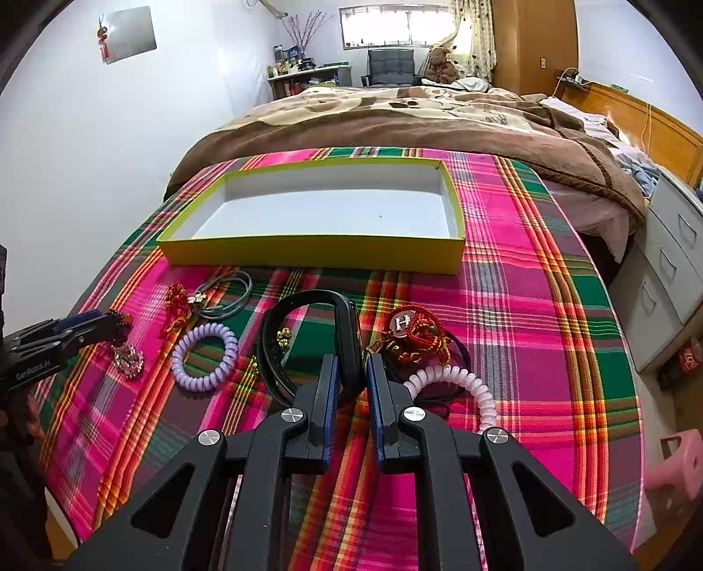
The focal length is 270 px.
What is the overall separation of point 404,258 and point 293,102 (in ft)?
3.89

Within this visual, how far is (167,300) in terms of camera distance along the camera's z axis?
0.653 feet

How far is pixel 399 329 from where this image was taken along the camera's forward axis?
147mm

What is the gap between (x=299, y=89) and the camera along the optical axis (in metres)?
2.11

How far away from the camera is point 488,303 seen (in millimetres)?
169

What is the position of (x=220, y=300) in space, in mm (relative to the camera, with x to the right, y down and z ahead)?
(-103, 5, 199)

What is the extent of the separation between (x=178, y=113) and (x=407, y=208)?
185.2 centimetres

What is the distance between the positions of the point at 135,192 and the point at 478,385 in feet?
5.60

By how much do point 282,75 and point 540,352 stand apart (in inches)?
115.72

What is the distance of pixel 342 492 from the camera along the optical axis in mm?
105

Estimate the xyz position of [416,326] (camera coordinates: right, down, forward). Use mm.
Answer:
(34, 16, 136)

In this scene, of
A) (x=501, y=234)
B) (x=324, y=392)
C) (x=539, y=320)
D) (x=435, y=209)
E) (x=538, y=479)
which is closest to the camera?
(x=538, y=479)

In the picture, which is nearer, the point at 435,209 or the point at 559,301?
the point at 559,301

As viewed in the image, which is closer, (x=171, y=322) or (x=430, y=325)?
(x=430, y=325)

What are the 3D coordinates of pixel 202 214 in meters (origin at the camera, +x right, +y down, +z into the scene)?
(-0.179, -0.098, 0.284)

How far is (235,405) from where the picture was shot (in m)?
0.14

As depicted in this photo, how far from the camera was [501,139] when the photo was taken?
1.926 ft

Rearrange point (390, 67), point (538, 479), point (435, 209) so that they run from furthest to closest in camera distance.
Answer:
point (390, 67)
point (435, 209)
point (538, 479)

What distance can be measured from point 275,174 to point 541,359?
334 millimetres

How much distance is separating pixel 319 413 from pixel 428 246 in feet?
0.43

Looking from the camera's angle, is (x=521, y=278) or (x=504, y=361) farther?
(x=521, y=278)

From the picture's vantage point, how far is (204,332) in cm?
17.0

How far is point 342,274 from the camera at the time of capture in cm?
20.2
